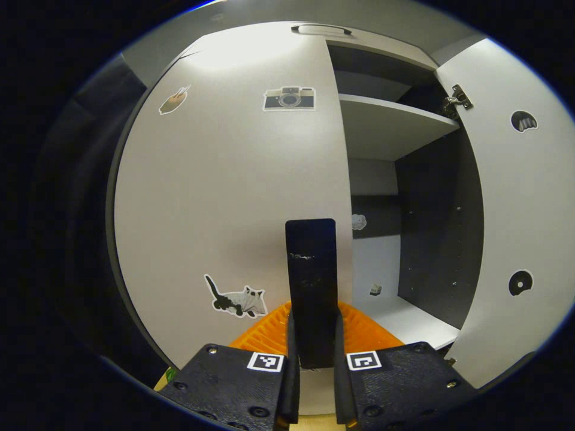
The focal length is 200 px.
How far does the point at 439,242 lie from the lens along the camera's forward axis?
0.959ft

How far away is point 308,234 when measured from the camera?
11.3cm

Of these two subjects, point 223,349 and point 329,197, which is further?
point 329,197

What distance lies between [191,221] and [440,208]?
1.324ft

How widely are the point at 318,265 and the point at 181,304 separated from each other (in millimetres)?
147

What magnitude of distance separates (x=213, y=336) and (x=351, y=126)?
0.377 meters

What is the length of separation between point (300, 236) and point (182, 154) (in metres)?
0.140

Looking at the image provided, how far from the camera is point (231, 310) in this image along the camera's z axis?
14.9cm

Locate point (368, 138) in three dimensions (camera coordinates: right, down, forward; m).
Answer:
(0.149, -0.169, 0.315)

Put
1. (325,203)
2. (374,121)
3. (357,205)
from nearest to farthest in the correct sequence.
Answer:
(325,203) < (374,121) < (357,205)

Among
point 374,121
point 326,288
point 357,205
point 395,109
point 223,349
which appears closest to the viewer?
point 223,349

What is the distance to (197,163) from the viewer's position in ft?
0.502

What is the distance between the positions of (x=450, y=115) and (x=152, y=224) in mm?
460

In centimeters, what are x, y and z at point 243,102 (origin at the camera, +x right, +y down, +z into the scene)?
(-4.8, -12.6, 15.6)

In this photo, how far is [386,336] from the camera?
0.075 meters

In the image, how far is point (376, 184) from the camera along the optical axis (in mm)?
453

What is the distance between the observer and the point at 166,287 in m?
0.150

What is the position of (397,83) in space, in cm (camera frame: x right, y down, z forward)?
(22.8, -34.1, 27.5)

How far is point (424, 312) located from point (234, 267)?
460 mm

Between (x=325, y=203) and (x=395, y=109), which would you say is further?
(x=395, y=109)

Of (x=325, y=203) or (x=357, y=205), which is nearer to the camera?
(x=325, y=203)

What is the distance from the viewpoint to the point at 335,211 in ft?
0.485

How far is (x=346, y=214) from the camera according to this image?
14.7 centimetres
